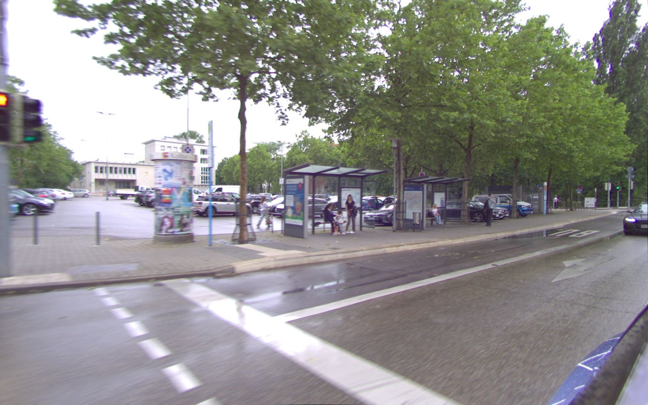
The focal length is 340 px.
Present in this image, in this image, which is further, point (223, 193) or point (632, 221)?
point (223, 193)

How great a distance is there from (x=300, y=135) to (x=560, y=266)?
227 ft

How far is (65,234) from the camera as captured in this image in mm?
12183

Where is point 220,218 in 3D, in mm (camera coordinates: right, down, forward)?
(-6390, 1202, 21530)

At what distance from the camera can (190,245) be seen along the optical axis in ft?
32.8

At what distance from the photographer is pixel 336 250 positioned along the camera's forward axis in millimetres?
9167

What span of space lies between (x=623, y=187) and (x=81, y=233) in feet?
200

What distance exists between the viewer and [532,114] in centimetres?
1721

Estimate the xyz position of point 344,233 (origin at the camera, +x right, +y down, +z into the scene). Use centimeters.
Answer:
(107, 145, 1455)

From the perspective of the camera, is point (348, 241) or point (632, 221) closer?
point (348, 241)

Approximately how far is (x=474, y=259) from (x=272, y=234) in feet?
25.2

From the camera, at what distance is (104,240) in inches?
447

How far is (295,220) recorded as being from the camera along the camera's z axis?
1300 centimetres

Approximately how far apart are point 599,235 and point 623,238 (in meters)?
1.01

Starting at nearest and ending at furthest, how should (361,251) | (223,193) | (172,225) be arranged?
(361,251) < (172,225) < (223,193)

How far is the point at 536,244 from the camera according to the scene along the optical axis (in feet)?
39.0

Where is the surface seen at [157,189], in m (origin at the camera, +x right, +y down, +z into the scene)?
(-5.24, -0.28, 10.82)

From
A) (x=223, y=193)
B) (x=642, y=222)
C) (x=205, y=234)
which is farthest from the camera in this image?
(x=223, y=193)

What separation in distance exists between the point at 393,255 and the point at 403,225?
7.71 m

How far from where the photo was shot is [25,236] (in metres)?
11.2

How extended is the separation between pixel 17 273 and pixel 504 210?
87.2 feet

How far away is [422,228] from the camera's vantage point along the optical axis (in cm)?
1718

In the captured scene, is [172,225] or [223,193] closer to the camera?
[172,225]
